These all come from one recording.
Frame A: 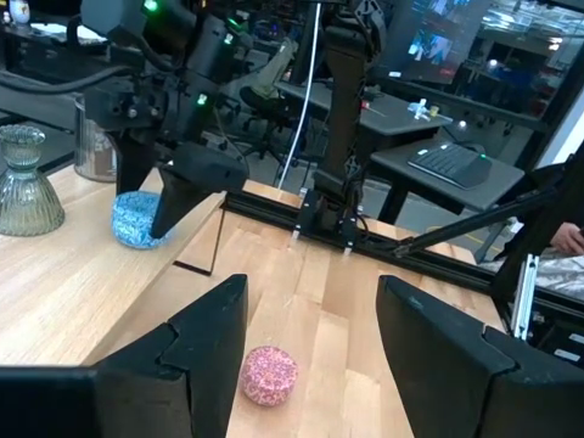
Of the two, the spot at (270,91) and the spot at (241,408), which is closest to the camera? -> spot at (241,408)
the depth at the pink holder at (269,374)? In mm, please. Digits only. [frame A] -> 435
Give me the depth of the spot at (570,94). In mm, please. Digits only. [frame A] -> 3393
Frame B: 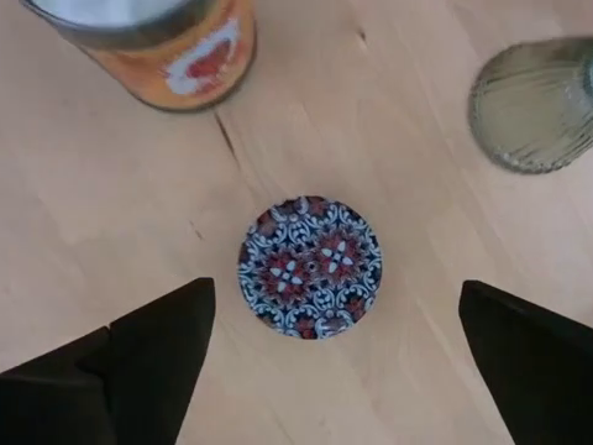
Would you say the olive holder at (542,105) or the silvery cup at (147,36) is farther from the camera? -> olive holder
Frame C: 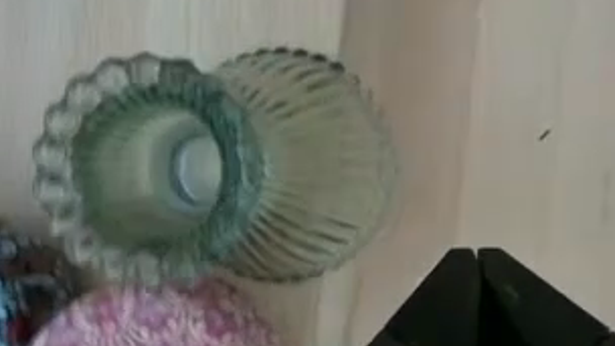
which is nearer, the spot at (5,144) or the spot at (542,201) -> spot at (5,144)
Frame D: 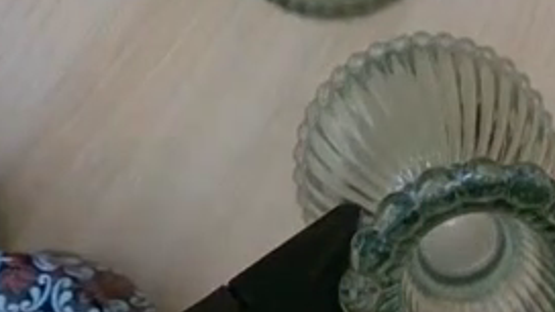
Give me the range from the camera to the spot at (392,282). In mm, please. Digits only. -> 86
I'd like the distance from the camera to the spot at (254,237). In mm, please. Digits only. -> 191
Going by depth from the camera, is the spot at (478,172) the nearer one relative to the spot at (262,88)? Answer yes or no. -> yes
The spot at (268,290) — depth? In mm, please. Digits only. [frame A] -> 621
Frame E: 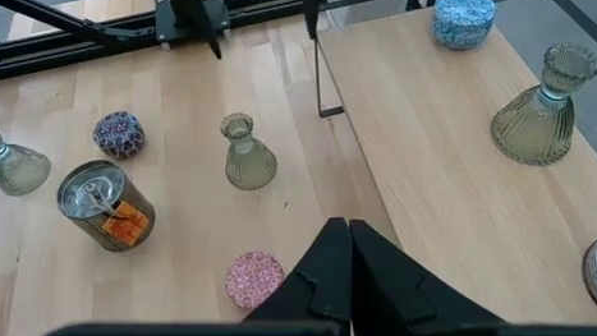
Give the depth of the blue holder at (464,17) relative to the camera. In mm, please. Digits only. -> 412
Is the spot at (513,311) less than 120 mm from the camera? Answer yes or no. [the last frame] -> no
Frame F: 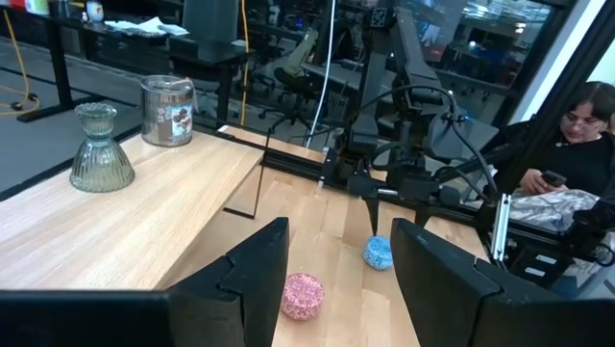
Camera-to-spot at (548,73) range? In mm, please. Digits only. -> 3082
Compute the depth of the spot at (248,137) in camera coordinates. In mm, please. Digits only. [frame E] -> 499
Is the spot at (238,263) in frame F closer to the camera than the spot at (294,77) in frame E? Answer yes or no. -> yes
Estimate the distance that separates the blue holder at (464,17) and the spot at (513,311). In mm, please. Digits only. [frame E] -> 283
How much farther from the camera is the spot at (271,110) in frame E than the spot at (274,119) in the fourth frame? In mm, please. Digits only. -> 421
